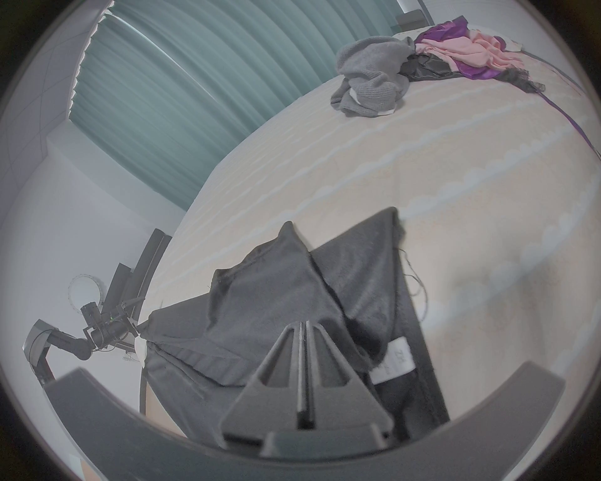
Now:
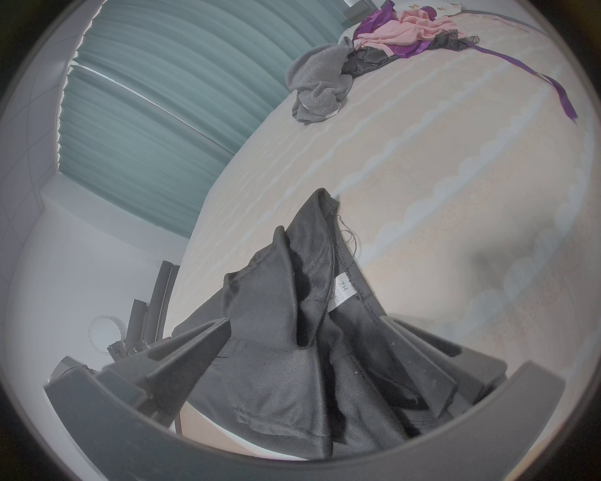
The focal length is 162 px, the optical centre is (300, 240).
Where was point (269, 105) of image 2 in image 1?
[297, 89]
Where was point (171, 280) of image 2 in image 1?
[159, 250]
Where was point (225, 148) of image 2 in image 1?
[241, 125]
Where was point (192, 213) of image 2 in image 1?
[194, 185]
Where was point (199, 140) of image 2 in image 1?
[216, 111]
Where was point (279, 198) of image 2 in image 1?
[307, 197]
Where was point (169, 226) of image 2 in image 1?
[168, 194]
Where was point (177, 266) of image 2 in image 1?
[168, 237]
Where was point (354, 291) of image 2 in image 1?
[413, 366]
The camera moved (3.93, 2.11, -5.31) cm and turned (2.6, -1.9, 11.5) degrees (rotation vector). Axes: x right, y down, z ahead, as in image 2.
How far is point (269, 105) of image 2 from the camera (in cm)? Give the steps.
In image 1: (297, 89)
Lens distortion: too large to triangulate
Depth ≈ 114.8 cm
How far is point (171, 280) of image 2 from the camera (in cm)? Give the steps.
In image 1: (159, 250)
Lens distortion: too large to triangulate
Depth ≈ 180.8 cm
